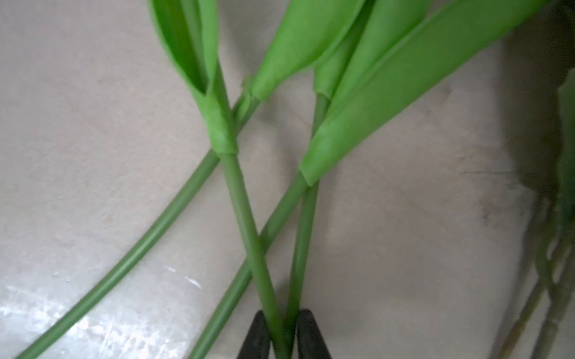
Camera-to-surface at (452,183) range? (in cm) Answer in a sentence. In this image, the depth of the surface at (452,183) is roughly 10.4 centimetres.
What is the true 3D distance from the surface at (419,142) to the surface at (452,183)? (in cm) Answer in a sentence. The 3D distance between the surface at (419,142) and the surface at (452,183) comes to 2.1 centimetres.
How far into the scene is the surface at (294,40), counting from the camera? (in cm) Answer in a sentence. The surface at (294,40) lies at roughly 7.3 centimetres from the camera.
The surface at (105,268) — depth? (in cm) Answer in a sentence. The surface at (105,268) lies at roughly 9.3 centimetres from the camera.
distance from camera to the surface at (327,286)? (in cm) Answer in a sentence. In camera coordinates, the surface at (327,286) has a depth of 10.3 centimetres.
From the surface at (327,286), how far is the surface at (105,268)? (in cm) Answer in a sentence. As the crow flies, the surface at (327,286) to the surface at (105,268) is 8.2 centimetres.
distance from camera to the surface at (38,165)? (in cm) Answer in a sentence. The surface at (38,165) has a depth from the camera of 8.8 centimetres.
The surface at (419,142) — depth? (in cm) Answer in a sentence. Along the camera's viewing axis, the surface at (419,142) is 10.2 centimetres out.
